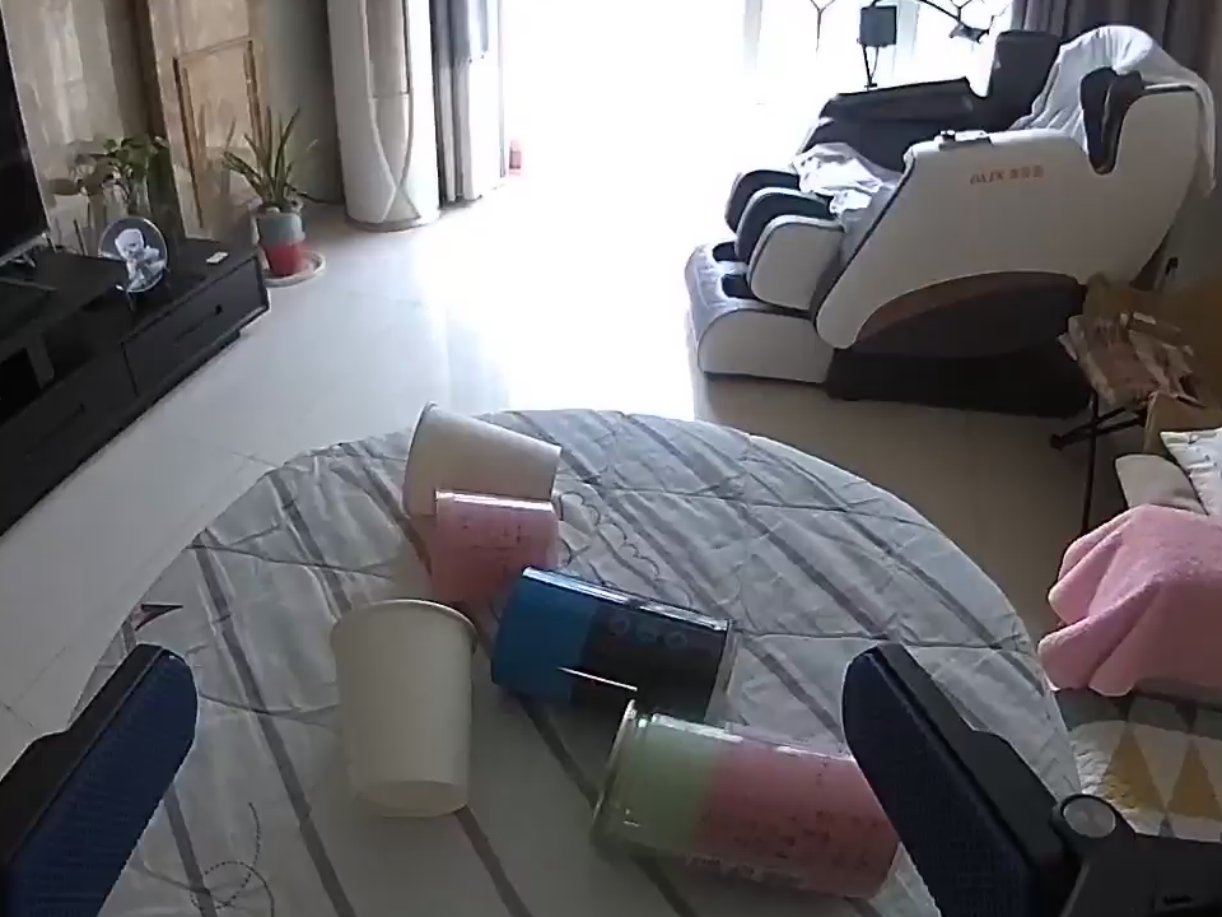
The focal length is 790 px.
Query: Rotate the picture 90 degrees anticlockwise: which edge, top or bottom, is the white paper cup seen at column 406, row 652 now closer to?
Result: Bottom
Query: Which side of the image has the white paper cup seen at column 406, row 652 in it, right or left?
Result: Left
